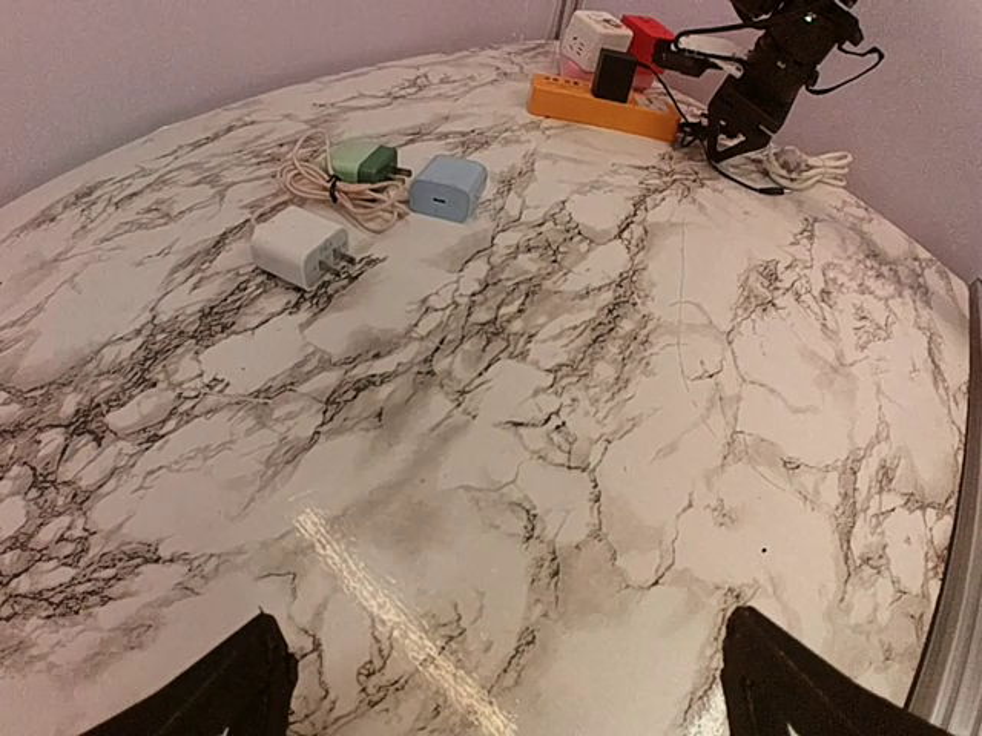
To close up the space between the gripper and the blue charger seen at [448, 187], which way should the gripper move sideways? left
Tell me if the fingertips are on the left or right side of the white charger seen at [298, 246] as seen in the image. right
